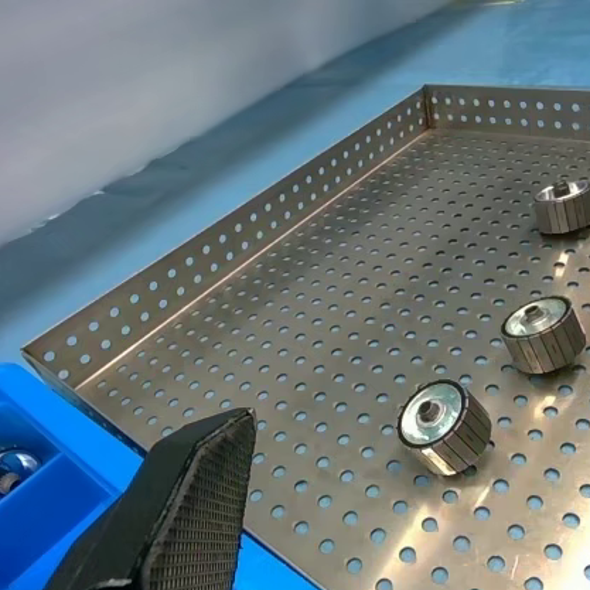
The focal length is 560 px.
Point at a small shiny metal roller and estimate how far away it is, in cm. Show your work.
Location: (542, 333)
Edges: (510, 353), (578, 318)
Span in the image = sqrt((578 - 510)^2 + (353 - 318)^2) = 76 px
Physical span: about 3.5 cm
Distance from the camera = focal length * physical span / span in the image = 560 * 3.5 / 76 = 25.8 cm
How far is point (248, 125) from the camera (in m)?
0.610
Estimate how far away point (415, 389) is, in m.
0.274
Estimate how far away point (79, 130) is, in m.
0.548
